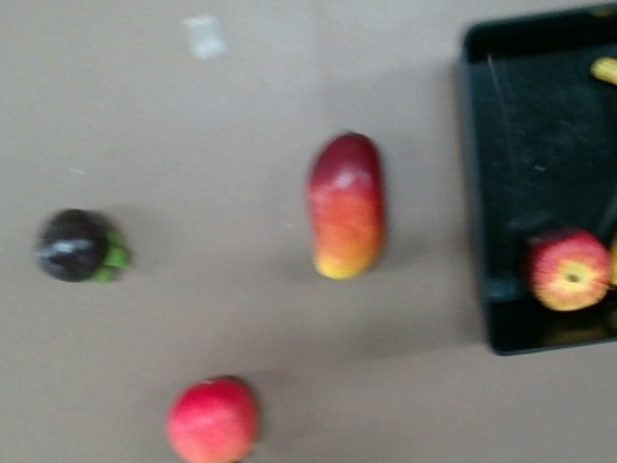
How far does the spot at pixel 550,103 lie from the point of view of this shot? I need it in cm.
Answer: about 48.4 cm
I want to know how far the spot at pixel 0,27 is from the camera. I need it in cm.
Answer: about 51.3 cm
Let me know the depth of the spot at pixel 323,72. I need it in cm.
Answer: about 49.6 cm
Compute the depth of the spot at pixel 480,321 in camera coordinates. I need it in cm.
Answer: about 52.3 cm
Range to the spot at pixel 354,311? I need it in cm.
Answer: about 53.1 cm
